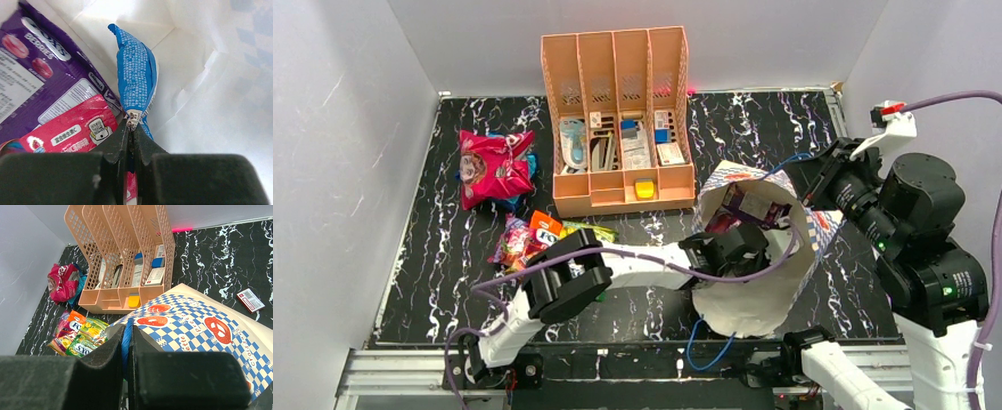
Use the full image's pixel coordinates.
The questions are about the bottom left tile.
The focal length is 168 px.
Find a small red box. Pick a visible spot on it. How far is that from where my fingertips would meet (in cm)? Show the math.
Where the fingertips would meet: pixel (127, 327), depth ≈ 14.9 cm
Small red box: pixel (250, 300), depth ≈ 47.6 cm
Ahead = object depth - fingertip depth = 47.6 - 14.9 = 32.7 cm
Right of the fingertips ≈ 33.5 cm
Down from the fingertips ≈ -4.1 cm
Straight-line distance = √(ahead² + right² + down²) = √(32.7² + 33.5² + (-4.1)²) = 47.0 cm
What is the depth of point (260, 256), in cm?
52.9
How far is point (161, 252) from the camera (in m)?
0.670
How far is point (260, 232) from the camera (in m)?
0.563
